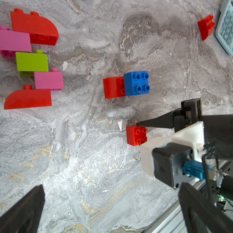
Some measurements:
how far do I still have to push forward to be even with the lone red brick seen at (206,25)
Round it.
34 cm

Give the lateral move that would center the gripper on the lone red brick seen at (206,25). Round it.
right by 24 cm

